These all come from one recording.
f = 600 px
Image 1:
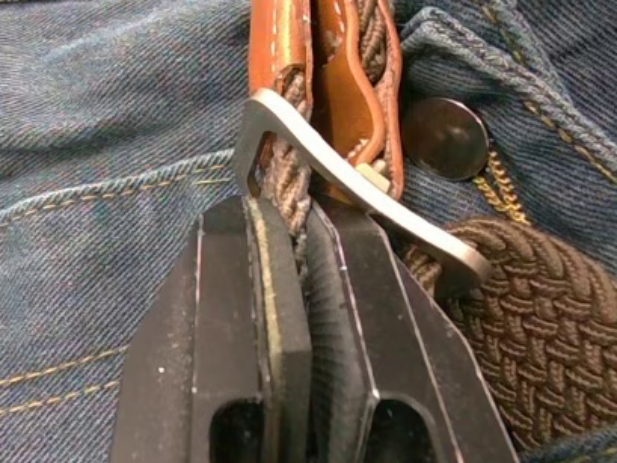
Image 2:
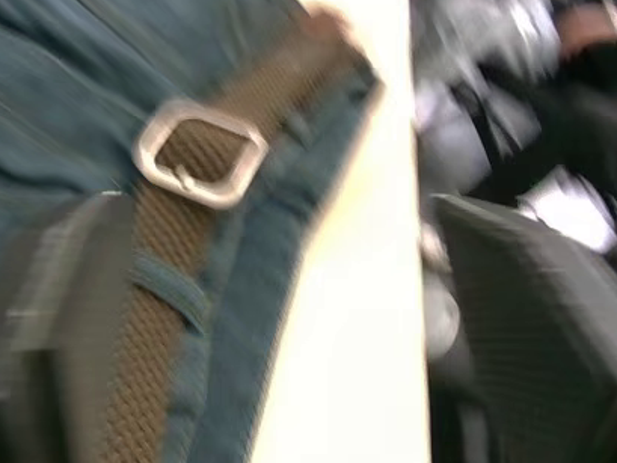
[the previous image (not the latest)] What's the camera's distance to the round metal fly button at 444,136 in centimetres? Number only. 9.8
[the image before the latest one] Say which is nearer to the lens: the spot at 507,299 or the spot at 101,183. spot at 507,299
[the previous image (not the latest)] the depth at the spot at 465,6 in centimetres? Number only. 9.2
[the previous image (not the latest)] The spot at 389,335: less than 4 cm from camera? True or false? False.
